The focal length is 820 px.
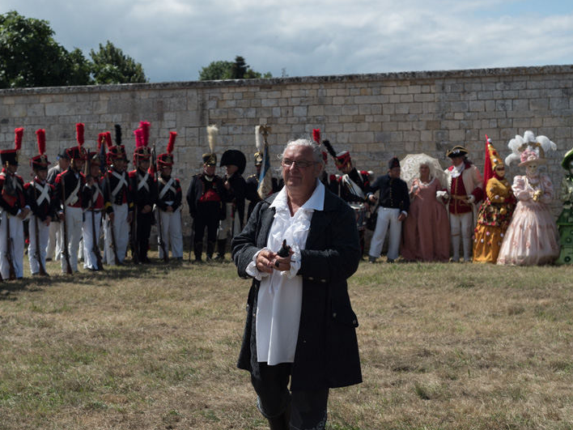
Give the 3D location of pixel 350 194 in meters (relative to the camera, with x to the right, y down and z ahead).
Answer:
(0.97, -0.31, 12.59)

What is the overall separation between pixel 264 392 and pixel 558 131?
1211 centimetres

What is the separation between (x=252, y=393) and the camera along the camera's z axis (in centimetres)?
510

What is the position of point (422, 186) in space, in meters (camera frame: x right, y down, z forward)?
(2.18, -0.46, 13.36)

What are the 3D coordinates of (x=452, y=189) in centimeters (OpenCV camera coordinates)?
(265, -40, 1328)

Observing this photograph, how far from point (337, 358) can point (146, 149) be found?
10245mm

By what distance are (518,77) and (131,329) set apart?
9.81 metres

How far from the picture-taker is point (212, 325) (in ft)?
24.5

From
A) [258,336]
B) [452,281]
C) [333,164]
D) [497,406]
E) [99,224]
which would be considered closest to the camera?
[258,336]

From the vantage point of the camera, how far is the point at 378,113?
49.6 ft

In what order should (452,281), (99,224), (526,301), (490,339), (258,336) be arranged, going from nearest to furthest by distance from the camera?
(258,336)
(490,339)
(526,301)
(452,281)
(99,224)

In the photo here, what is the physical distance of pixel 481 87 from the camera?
14756 millimetres

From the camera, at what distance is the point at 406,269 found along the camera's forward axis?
11535mm

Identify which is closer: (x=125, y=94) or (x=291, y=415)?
(x=291, y=415)

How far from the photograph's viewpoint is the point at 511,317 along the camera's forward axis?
25.4 feet

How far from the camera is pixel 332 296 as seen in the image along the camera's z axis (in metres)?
3.48

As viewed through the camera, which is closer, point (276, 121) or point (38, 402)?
point (38, 402)

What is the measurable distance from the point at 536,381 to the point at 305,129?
10415mm

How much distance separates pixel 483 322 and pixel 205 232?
358 inches

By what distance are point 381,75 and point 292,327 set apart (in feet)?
39.7

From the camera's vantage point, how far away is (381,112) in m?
15.1

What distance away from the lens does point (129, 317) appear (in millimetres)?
7878

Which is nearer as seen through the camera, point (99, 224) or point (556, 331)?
point (556, 331)
